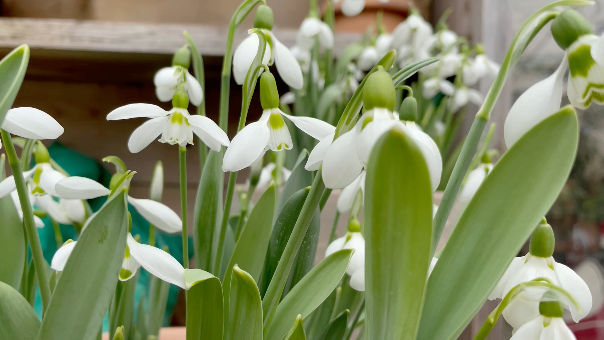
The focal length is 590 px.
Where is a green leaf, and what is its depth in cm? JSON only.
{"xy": [89, 276], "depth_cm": 15.2}
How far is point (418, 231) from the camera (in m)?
0.132
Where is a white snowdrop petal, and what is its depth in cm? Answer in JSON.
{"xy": [536, 105], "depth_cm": 15.5}
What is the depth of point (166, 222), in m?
0.209
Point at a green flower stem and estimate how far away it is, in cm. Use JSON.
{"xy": [488, 109], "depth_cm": 16.2}
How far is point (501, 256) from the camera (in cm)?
14.5
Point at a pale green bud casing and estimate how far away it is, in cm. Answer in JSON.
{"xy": [379, 91], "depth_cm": 14.1}
